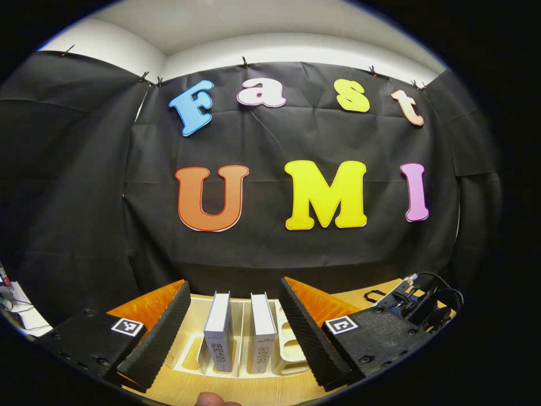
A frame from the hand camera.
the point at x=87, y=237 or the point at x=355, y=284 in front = The point at x=87, y=237
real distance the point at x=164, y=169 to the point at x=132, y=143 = 25.6cm
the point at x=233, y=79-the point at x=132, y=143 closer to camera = The point at x=132, y=143
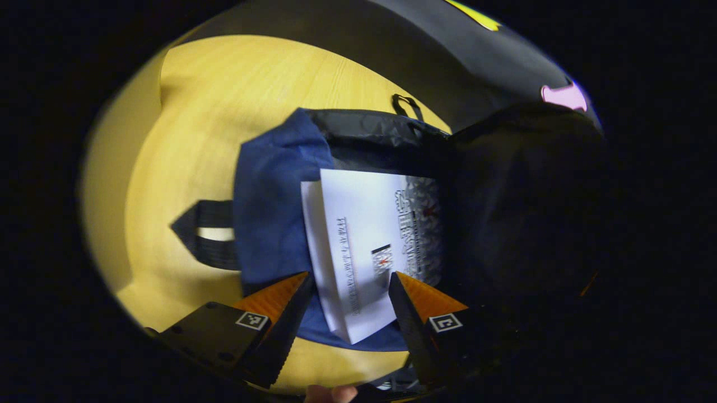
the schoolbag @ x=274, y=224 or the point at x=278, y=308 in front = The point at x=278, y=308
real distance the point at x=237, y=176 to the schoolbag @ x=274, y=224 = 5.4cm
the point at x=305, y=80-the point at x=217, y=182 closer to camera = The point at x=217, y=182
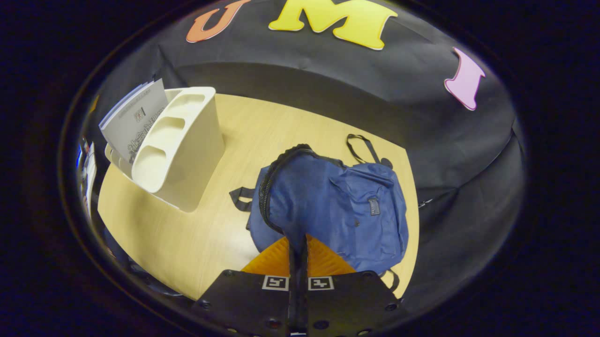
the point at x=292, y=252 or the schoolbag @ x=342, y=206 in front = The point at x=292, y=252
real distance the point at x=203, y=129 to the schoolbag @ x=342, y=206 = 33.6cm
